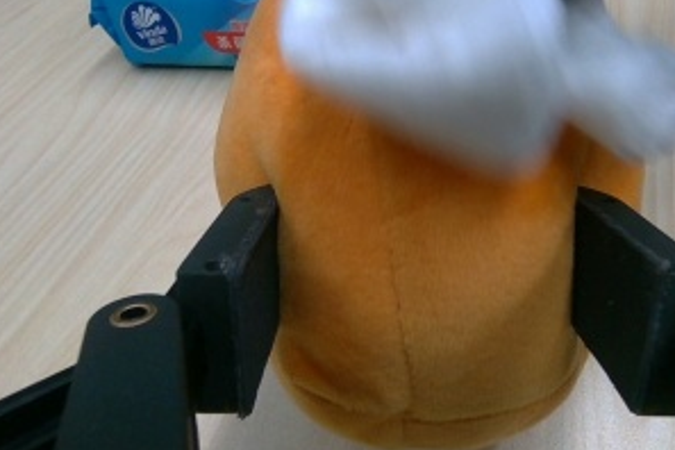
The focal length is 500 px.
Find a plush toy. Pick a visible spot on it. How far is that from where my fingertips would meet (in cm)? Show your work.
Where the fingertips would meet: pixel (419, 219), depth: about 11.4 cm
Plush toy: pixel (428, 351), depth: about 8.0 cm
Ahead = object depth - fingertip depth = 8.0 - 11.4 = -3.4 cm
Right of the fingertips: about -0.1 cm
Down from the fingertips: about 1.9 cm
Total distance = sqrt(ahead^2 + right^2 + down^2) = sqrt((-3.4)^2 + (-0.1)^2 + 1.9^2) = 3.9 cm
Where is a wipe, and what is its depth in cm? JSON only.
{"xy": [435, 32], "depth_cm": 5.4}
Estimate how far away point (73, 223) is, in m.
0.22
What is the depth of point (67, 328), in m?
0.19
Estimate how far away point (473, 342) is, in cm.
8.0
